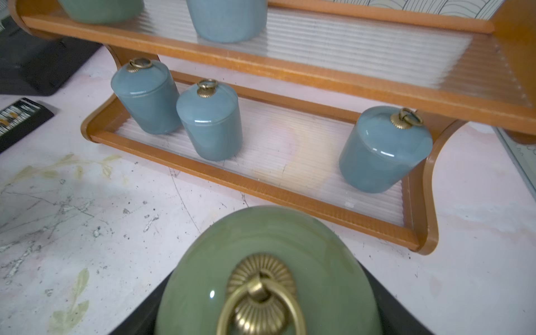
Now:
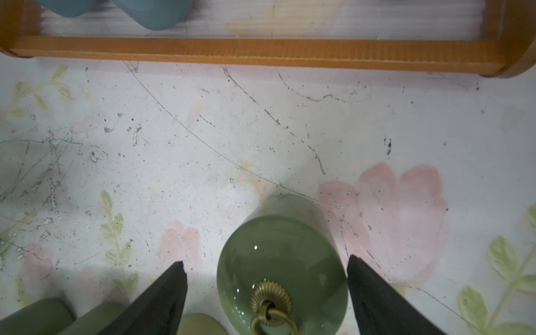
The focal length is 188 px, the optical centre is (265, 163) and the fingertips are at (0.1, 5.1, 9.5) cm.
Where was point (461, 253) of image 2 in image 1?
out of view
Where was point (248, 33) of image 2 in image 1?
[265, 179]
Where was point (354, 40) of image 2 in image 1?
[332, 205]
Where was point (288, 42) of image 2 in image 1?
[291, 194]
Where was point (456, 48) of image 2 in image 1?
[390, 228]
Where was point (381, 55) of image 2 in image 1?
[348, 219]
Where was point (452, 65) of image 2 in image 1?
[390, 237]
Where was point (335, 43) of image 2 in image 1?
[320, 203]
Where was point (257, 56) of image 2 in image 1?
[271, 196]
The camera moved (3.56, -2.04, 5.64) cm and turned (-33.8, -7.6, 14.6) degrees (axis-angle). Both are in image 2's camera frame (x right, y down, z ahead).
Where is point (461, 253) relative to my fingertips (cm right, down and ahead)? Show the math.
In image 1: out of view, so can't triangulate
Estimated depth ≈ 15.3 cm
Right of the camera ≈ 16.0 cm
Down from the camera ≈ 6.8 cm
Offset = (right, down, depth) - fingertips = (16.0, 6.8, 15.3) - (0.1, 5.1, 9.5) = (15.9, 1.7, 5.8) cm
If I closed now, would that point be between the fingertips? no
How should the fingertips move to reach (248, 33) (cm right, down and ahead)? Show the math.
In image 1: (265, 179)
Lens distortion: small
Corrected for the turn = (265, 179) rotated by (33.8, 7.6, -14.6) degrees = (281, 56)
Shift in x = 281 - 248 = 33 px
Pixels from centre = 281 - 265 = 16 px
Depth = (focal length * move right - pixels from centre * move ahead) / shift = (188 * 3.56 - 16 * 5.64) / 33 = (669.28 - 90.24) / 33 = 579.04 / 33 = 17.5 cm
Right of the camera ≈ -1.6 cm
Down from the camera ≈ -11.3 cm
Offset = (right, down, depth) - fingertips = (-1.6, -11.3, 17.5) - (0.1, 5.1, 9.5) = (-1.7, -16.4, 8.0) cm
If I closed now, would that point be between the fingertips? no
